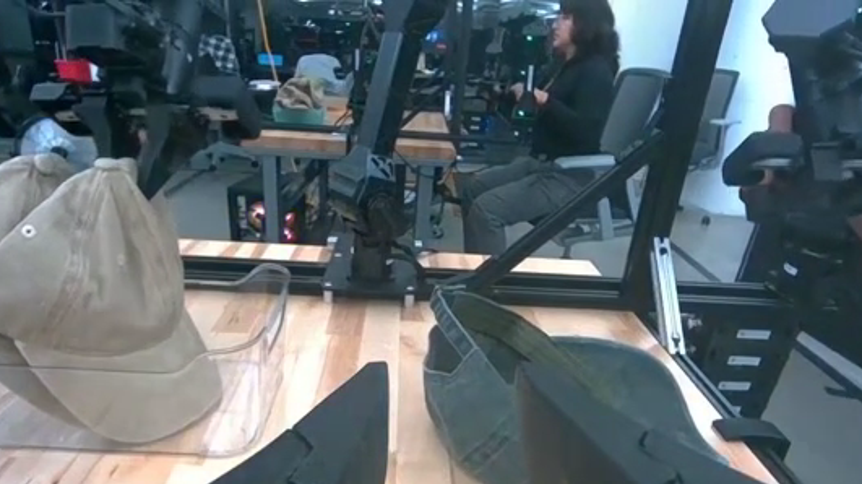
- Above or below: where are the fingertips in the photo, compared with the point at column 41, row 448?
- In the photo, the fingertips are above the point at column 41, row 448.
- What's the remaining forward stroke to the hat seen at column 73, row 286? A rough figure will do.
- About 25 cm along the axis.
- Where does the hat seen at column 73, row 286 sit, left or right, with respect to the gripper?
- Left, judging by the image.
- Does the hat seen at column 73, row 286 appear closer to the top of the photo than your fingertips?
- Yes.
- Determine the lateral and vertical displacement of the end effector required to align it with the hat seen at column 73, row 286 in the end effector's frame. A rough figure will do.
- It's 24 cm to the left and 6 cm down in the gripper's frame.
